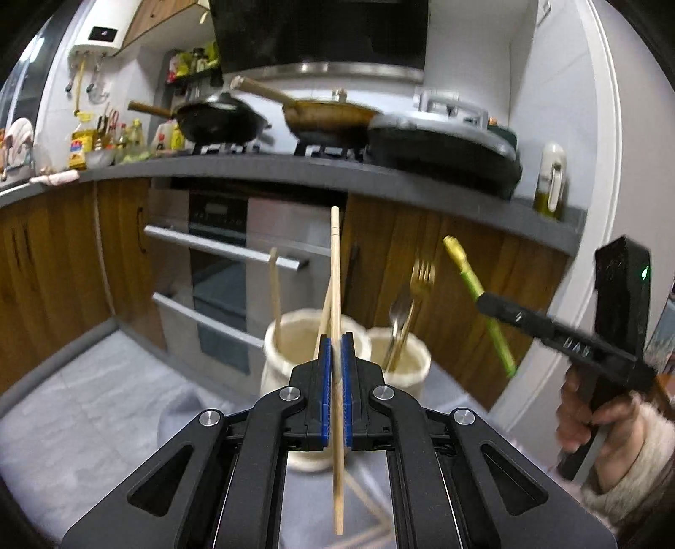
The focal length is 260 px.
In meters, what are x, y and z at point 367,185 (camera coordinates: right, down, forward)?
(0.048, -0.149, 0.391)

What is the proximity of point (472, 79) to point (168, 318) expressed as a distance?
4.588 feet

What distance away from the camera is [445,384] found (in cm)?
36.9

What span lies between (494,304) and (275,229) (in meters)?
0.418

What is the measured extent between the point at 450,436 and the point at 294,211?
1.508ft

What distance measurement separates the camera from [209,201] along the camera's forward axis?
520 mm

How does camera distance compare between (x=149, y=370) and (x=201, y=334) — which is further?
(x=149, y=370)

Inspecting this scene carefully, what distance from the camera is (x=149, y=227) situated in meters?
0.556

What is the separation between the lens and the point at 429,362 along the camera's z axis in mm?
243

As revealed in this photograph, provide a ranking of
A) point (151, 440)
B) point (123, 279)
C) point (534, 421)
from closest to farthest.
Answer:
point (534, 421) < point (151, 440) < point (123, 279)

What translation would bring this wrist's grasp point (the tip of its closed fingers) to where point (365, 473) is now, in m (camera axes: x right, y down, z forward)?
(0.031, 0.178, 0.095)

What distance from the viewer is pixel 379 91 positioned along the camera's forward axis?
798mm

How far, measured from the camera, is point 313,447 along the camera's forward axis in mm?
67

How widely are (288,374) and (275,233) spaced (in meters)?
0.380

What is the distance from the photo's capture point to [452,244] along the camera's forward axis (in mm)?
218

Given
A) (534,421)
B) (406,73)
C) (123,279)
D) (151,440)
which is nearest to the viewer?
(534,421)

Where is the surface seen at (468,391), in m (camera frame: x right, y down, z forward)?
(0.295, 0.254, 0.493)

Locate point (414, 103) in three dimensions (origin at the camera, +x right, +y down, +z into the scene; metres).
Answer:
(0.288, -0.655, 0.780)

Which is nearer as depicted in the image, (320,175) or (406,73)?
(320,175)

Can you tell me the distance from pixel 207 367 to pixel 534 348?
0.907 metres

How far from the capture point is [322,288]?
512 mm

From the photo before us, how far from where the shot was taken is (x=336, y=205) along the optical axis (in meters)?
0.460

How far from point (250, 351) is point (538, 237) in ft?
2.276

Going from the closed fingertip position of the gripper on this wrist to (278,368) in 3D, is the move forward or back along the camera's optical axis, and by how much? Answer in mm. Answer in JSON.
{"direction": "forward", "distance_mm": 38}

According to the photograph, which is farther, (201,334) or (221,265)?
(201,334)

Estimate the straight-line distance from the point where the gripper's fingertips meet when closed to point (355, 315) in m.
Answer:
0.384

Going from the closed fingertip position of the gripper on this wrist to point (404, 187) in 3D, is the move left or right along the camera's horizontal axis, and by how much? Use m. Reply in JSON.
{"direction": "right", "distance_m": 0.104}
